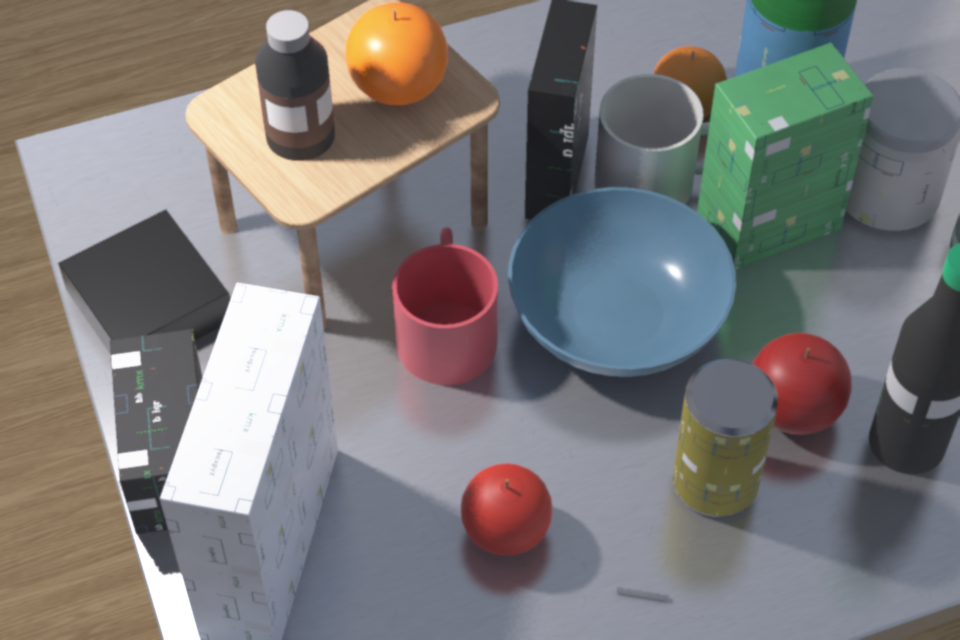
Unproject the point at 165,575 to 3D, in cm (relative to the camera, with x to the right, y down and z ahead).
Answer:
(-23.3, 18.9, 139.0)

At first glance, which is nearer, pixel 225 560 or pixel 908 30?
pixel 225 560

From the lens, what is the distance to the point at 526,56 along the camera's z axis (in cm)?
169.6

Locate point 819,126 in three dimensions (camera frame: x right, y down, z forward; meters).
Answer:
(0.261, -0.149, 1.444)

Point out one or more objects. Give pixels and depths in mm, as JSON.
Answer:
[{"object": "bottle", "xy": [294, 89], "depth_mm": 1364}]

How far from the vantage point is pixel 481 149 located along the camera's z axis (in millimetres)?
1496

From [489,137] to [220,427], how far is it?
0.50m

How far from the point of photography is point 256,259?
156.2 cm

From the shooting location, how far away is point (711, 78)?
1608 millimetres

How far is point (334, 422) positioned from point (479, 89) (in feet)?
0.94

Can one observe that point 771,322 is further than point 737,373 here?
Yes

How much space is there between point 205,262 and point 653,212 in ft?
1.20

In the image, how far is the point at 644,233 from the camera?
1.55 meters

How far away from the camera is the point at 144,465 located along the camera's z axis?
1354 mm

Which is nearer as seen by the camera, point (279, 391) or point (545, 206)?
point (279, 391)

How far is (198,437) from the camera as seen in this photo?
1.22 m

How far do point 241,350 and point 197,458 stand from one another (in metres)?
0.09

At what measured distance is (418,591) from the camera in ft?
4.53
